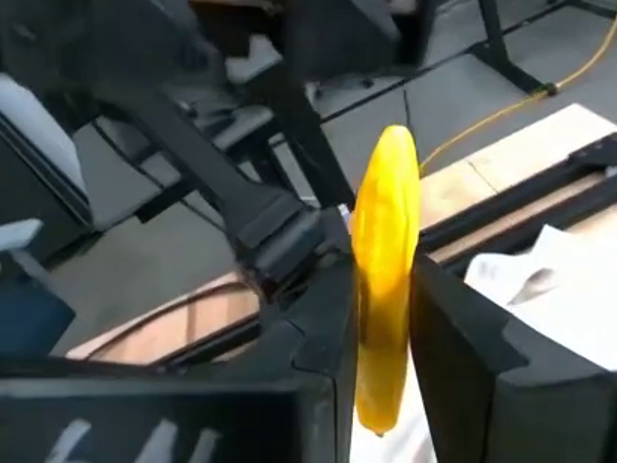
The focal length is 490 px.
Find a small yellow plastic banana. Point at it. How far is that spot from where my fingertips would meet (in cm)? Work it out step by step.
Where the fingertips would meet: at (389, 275), depth ≈ 10.9 cm
Small yellow plastic banana: at (389, 194), depth ≈ 9.6 cm
Ahead = object depth − fingertip depth = 9.6 − 10.9 = -1.3 cm
Right of the fingertips ≈ -0.1 cm
Down from the fingertips ≈ -1.8 cm
Total distance = √(ahead² + right² + down²) = √((-1.3)² + (-0.1)² + (-1.8)²) = 2.2 cm
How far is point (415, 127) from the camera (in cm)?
239.8
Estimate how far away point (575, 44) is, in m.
2.436
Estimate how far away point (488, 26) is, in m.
2.448
